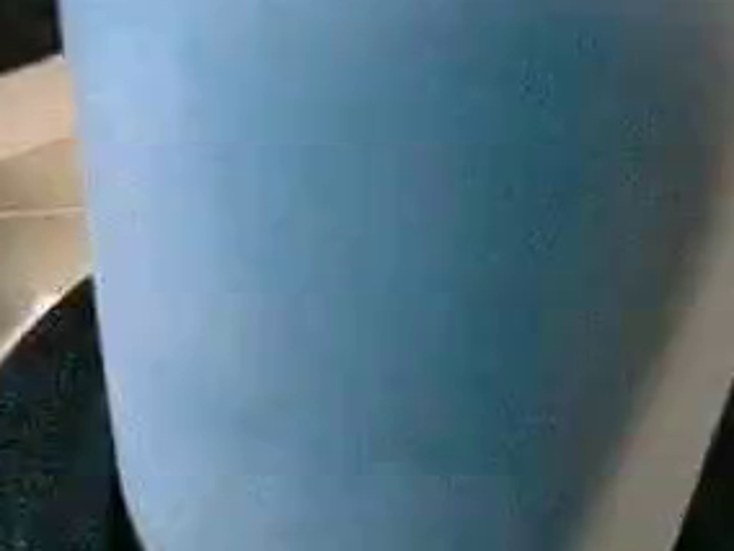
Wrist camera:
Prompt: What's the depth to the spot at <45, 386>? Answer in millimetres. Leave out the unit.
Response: 80

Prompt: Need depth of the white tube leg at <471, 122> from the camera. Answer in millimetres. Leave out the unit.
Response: 48

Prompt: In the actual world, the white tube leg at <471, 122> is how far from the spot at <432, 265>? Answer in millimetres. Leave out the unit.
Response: 8

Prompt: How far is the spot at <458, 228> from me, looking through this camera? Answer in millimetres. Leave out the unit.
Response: 51

